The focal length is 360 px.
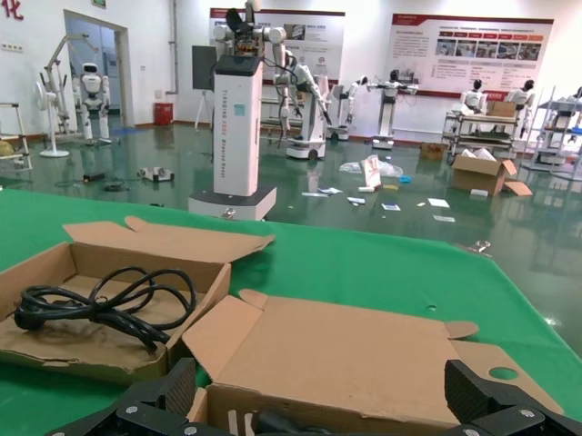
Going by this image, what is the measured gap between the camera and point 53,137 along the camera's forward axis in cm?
481.5

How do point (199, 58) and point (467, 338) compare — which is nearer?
point (467, 338)

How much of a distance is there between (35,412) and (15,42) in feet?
19.527

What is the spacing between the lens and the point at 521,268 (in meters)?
2.481

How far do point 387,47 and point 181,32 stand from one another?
3835mm

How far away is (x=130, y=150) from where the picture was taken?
17.794 ft

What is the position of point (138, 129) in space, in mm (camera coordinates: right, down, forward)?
(-2926, -1723, 6723)

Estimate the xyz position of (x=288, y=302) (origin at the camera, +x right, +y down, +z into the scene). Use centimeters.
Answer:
(-0.6, 11.5, 49.4)

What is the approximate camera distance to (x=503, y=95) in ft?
20.382

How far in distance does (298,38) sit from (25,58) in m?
4.259

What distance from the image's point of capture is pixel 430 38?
6.178 metres

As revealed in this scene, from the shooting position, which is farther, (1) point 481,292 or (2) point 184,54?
(2) point 184,54

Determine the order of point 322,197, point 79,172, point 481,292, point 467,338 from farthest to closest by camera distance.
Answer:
1. point 79,172
2. point 322,197
3. point 481,292
4. point 467,338

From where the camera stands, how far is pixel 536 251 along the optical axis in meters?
2.798

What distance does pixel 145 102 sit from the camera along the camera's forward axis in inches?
256.14

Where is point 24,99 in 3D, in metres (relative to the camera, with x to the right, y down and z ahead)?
(-3.624, -1.629, 4.747)

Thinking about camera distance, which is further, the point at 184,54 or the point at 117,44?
the point at 184,54

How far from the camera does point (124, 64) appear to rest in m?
6.065

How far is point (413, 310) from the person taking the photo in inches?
20.06

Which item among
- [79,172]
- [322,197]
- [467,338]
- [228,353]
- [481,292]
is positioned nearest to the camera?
[228,353]

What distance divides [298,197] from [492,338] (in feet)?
10.708

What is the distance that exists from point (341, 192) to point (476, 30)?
14.474ft

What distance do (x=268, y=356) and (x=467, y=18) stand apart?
731.6cm
